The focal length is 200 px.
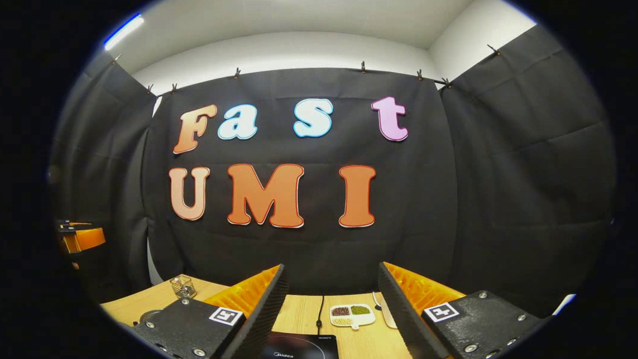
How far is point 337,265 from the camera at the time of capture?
0.784m

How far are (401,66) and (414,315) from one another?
180.5 cm

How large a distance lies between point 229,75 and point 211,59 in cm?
50.4

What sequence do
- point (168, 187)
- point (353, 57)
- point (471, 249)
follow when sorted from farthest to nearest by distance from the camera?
1. point (353, 57)
2. point (168, 187)
3. point (471, 249)

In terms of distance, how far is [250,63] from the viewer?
117.0cm

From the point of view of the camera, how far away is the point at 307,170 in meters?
0.852

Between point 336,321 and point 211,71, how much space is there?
190.0 cm

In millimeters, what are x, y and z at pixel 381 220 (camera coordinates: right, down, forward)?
(279, 211, 815)

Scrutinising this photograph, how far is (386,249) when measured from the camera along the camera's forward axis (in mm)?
793

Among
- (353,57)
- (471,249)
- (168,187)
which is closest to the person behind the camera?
(471,249)

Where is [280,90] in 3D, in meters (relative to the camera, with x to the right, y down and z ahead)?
(-0.217, -0.549, 0.926)

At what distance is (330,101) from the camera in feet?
3.006

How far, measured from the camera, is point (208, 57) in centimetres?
114.5

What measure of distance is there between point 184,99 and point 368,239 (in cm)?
145.1

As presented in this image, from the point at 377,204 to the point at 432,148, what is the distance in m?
0.462

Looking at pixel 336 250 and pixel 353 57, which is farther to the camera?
pixel 353 57

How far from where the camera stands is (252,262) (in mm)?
786

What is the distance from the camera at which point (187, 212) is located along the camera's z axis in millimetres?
800

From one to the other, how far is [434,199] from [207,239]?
1148mm

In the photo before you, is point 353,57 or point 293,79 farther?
point 353,57

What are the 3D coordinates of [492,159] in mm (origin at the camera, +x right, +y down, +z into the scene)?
(855, -118, 655)

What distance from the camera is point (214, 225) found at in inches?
31.64
